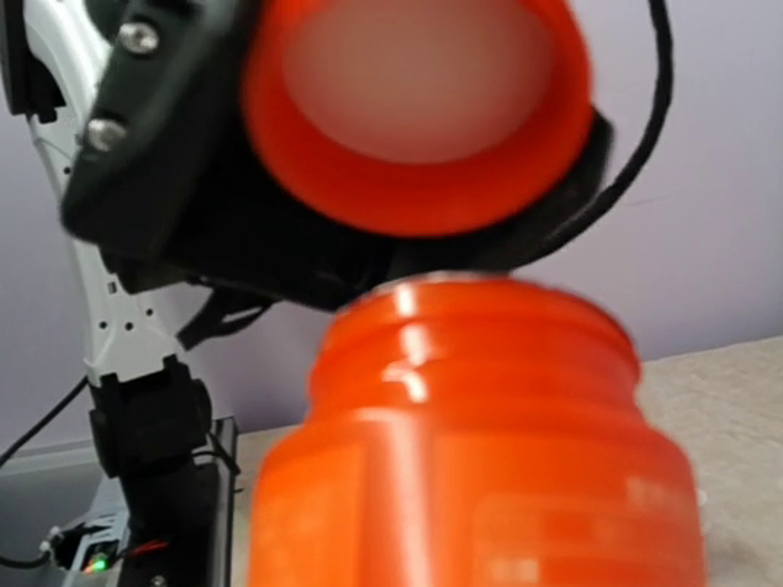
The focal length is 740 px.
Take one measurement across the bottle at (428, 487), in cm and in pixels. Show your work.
True span: about 4.6 cm
Edges: (257, 487), (694, 487)
Apparent span = 694 - 257 = 437 px
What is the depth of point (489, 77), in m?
0.112
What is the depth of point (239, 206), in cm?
15.6
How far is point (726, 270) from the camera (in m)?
0.903
